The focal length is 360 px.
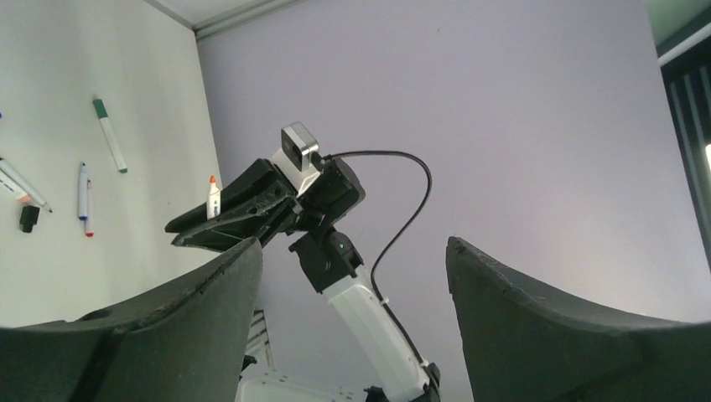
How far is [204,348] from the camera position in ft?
0.303

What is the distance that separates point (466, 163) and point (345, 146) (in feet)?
0.887

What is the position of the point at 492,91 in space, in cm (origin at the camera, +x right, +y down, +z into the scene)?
(28.3, -23.2, 75.1)

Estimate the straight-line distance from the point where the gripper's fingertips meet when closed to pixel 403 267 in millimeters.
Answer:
676

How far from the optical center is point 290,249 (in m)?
0.472

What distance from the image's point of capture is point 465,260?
123mm

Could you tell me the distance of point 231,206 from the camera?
39.0 centimetres

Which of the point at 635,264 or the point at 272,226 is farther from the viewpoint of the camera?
the point at 635,264

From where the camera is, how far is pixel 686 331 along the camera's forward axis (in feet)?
0.141

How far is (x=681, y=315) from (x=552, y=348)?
2.832ft

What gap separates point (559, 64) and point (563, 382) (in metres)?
0.813

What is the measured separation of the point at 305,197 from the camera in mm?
457

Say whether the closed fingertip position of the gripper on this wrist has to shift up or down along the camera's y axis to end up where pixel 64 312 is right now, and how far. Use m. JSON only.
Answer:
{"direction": "down", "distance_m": 0.128}

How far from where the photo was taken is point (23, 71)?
1.585ft

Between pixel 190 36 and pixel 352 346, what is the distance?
2.720 feet

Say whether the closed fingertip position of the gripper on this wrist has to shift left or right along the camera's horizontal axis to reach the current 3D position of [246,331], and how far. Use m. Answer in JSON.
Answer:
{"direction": "left", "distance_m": 0.038}

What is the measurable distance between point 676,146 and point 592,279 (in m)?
0.296

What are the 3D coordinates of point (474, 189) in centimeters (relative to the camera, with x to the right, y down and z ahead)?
(24.8, -2.7, 76.5)

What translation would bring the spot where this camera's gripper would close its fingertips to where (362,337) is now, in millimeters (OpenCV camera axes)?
(8, 158, 318)

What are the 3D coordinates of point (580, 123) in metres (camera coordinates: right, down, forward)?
(0.446, -0.157, 0.713)

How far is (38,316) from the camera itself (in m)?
0.442

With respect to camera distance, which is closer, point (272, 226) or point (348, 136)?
point (272, 226)

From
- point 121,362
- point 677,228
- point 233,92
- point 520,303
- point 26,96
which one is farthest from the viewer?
point 233,92

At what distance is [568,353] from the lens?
0.063 meters

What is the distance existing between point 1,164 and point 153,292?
0.516 m

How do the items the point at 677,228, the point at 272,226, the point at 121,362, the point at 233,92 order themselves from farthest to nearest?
the point at 233,92, the point at 677,228, the point at 272,226, the point at 121,362
